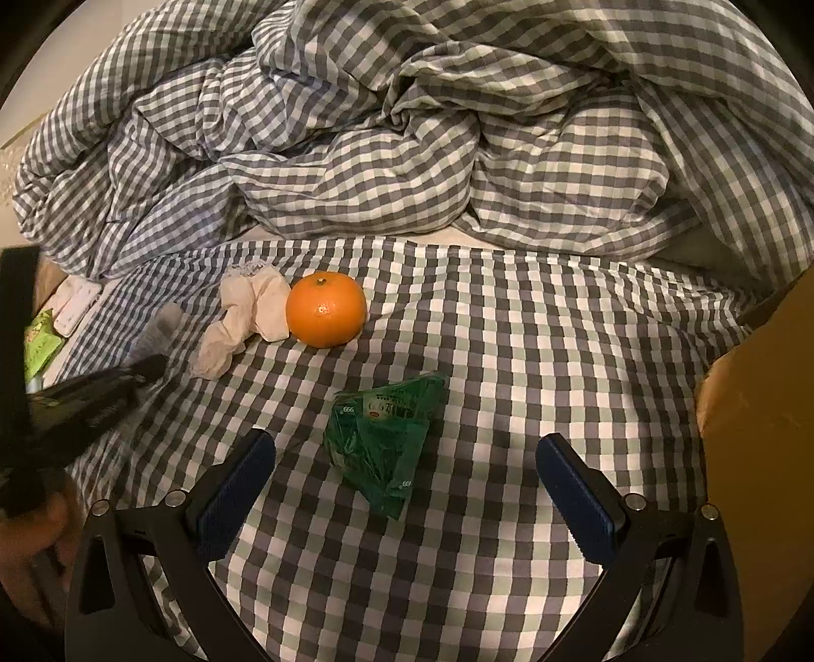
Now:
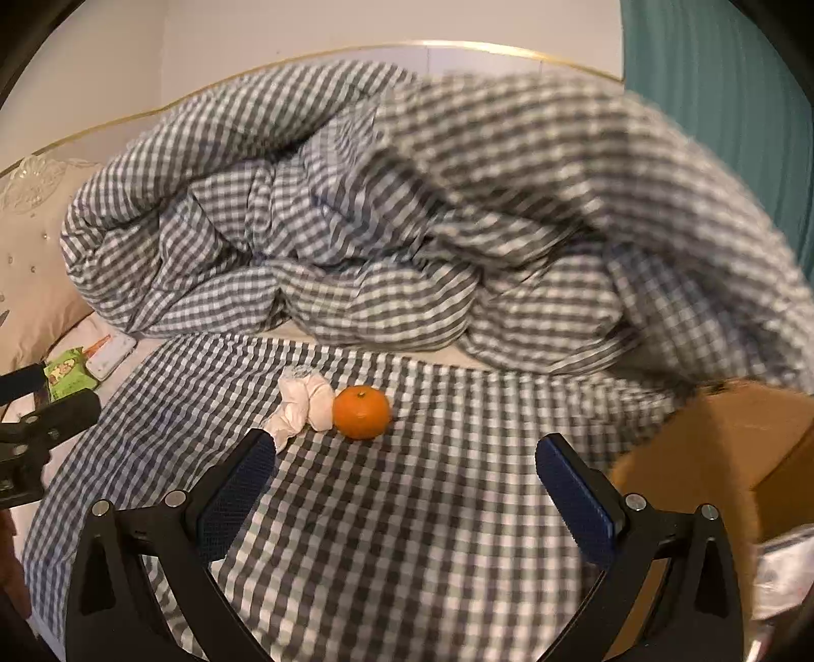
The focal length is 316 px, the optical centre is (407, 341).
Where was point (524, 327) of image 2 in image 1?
[545, 191]
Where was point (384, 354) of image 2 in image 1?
[362, 238]
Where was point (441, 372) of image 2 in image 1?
[438, 254]
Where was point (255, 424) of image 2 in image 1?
[199, 345]
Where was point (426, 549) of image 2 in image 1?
[419, 514]
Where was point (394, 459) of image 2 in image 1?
[372, 372]
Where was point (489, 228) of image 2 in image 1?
[484, 60]
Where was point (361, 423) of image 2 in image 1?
[325, 324]
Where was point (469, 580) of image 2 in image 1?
[485, 563]
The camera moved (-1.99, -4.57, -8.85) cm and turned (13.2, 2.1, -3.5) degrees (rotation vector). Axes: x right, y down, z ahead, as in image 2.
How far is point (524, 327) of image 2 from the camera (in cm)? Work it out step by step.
Same point in image 1: (545, 191)
Lens distortion: too large to triangulate
Depth ≈ 33.4 cm
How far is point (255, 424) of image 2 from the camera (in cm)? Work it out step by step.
Same point in image 1: (199, 345)
Lens distortion: too large to triangulate
Depth ≈ 29.9 cm
